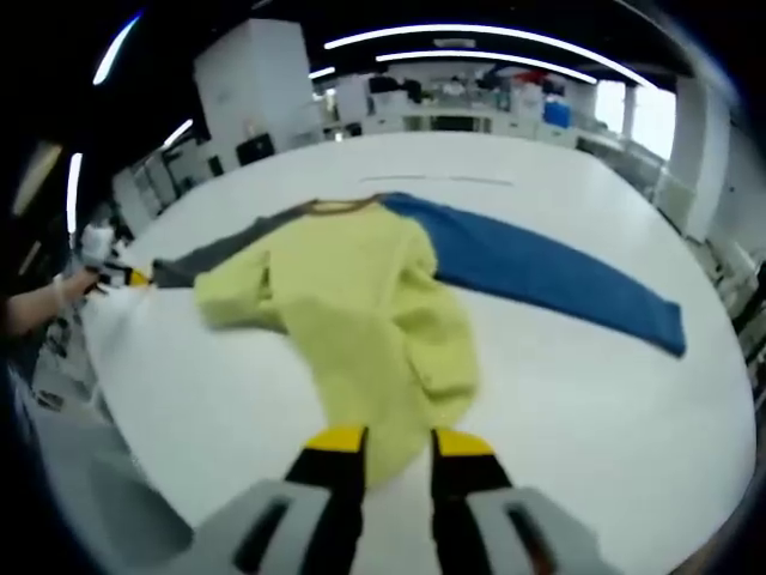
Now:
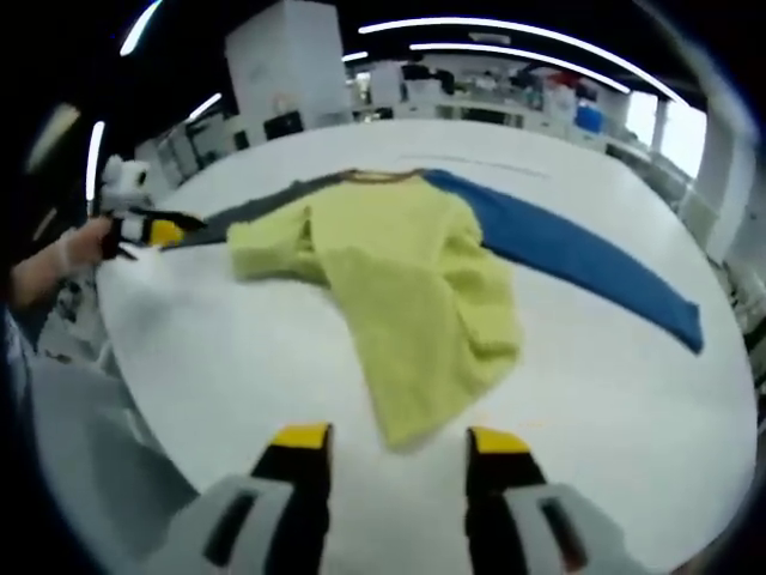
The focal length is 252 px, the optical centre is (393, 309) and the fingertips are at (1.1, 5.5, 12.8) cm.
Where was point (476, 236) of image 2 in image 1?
[430, 267]
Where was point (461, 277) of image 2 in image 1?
[414, 316]
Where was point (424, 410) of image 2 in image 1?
[379, 458]
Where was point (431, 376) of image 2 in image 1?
[386, 426]
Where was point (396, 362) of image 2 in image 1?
[355, 411]
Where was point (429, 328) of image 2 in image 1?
[381, 378]
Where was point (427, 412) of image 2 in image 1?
[383, 460]
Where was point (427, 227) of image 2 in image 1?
[381, 263]
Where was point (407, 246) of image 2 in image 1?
[361, 287]
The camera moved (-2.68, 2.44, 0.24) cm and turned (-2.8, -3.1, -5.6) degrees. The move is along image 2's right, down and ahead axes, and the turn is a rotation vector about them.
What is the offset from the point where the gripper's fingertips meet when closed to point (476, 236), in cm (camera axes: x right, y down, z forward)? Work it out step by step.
Match in image 1: (430, 267)
Lens distortion: too large to triangulate
Estimated depth: about 22.8 cm
Right of the camera: about 8.1 cm
Down from the camera: about -7.1 cm
Offset = (right, down, depth) - fingertips = (8.1, -7.1, 22.8) - (1.1, 5.5, 12.8) = (7.0, -12.6, 10.0) cm
If I closed now, would that point be between the fingertips? no
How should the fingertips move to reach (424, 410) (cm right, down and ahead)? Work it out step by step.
Match in image 1: (379, 458)
Lens distortion: too large to triangulate
Estimated depth: about 13.4 cm
Right of the camera: about 1.7 cm
Down from the camera: about 5.7 cm
Offset = (right, down, depth) - fingertips = (1.7, 5.7, 13.4) - (1.1, 5.5, 12.8) = (0.6, 0.2, 0.6) cm
If I closed now, would that point be between the fingertips? maybe
